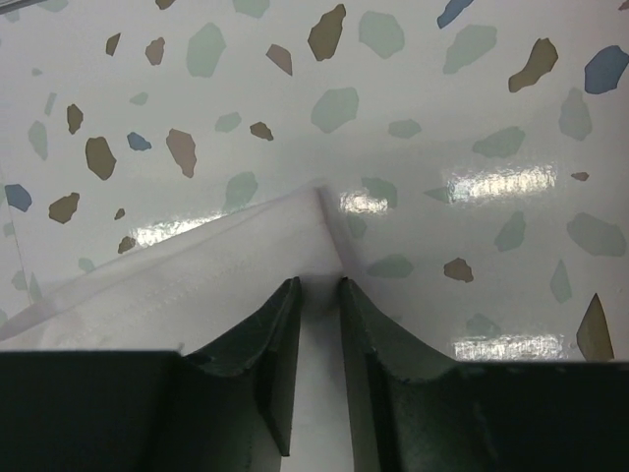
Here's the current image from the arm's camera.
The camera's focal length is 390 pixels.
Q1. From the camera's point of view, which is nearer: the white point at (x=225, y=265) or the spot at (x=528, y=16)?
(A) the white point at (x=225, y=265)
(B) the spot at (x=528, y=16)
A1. (B)

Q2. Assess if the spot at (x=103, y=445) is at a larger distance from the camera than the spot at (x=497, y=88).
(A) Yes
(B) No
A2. (B)

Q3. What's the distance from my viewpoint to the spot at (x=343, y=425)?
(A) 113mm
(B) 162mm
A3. (B)

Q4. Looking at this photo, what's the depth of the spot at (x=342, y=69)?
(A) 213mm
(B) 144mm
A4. (B)

